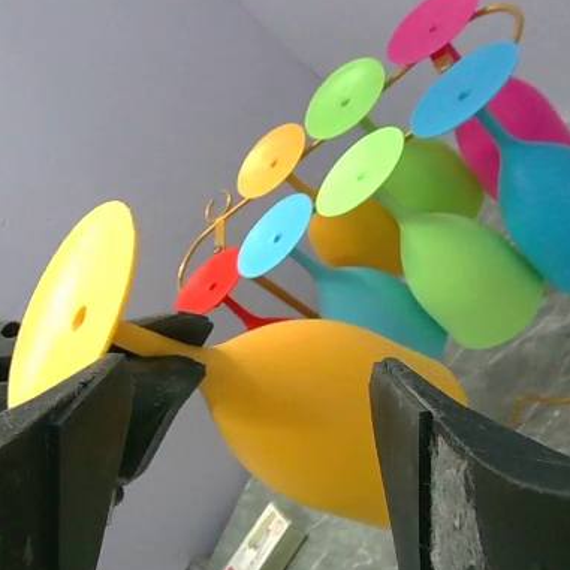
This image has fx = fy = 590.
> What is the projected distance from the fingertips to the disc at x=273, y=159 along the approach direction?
32.5 cm.
